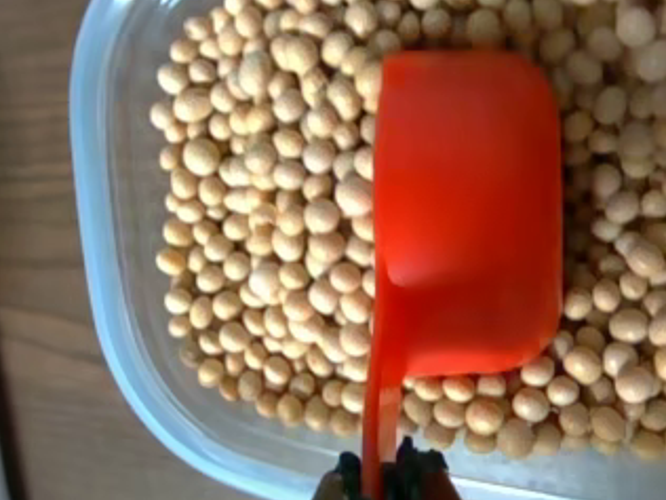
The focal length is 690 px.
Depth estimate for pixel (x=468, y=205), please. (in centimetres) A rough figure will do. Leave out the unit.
11
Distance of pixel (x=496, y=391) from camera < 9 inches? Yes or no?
Yes
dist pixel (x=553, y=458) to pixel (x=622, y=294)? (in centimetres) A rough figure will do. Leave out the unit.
4
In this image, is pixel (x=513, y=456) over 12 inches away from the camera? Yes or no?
No
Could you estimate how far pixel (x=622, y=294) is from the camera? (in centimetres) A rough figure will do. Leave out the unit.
12
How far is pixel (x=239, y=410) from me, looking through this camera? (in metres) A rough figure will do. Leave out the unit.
0.15
